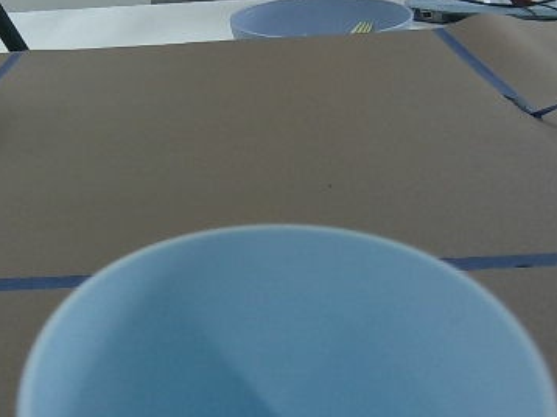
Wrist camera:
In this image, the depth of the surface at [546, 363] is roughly 27.5 cm.
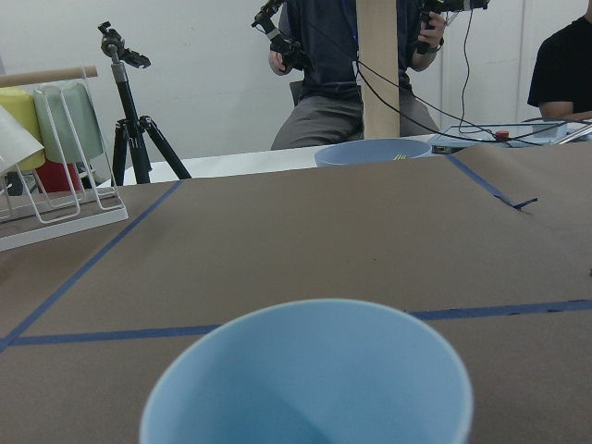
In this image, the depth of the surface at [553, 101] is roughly 142.4 cm.
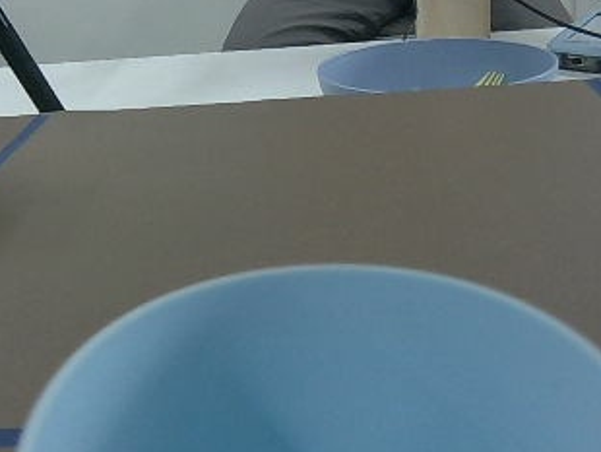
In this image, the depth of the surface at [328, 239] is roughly 42.3 cm.
